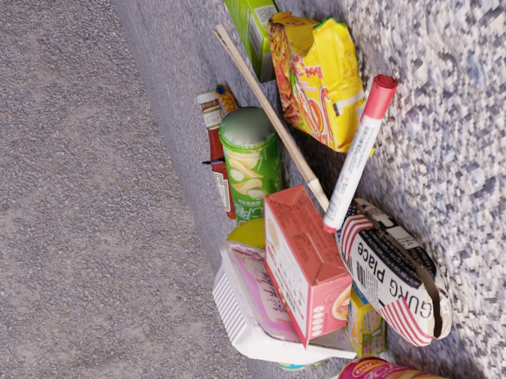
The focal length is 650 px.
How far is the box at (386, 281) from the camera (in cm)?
50.6
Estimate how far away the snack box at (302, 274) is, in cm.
64.3
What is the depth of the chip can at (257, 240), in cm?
85.5
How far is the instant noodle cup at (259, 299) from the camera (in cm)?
73.5
